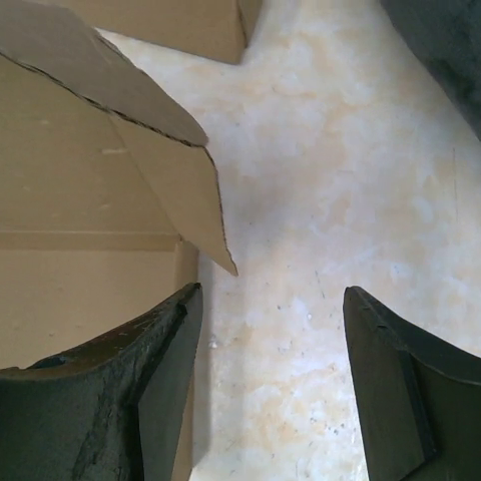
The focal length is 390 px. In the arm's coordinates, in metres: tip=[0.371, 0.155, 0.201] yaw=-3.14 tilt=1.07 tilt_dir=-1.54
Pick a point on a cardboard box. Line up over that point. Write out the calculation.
Cardboard box: at (212, 29)
Going straight down, the gripper lands at: (279, 311)
Error right in the image ~ -0.057 m
Error up in the image ~ 0.231 m
Image right, in the arm's axes = (cos(yaw), sin(yaw)) = (cos(-3.14), sin(-3.14)) = (-1.000, -0.002)
Image up, in the arm's axes = (-sin(yaw), cos(yaw)) = (0.002, -1.000)
Move = error right * image right + error up * image up = -0.057 * (-1.000, -0.002) + 0.231 * (0.002, -1.000) = (0.057, -0.231) m
Target = tip + move = (0.371, 0.155) + (0.057, -0.231) = (0.428, -0.076) m
Distance to move = sqrt(0.057**2 + (-0.231)**2) = 0.238 m
Already lined up (within 0.02 m)? 0.238 >= 0.02, so no
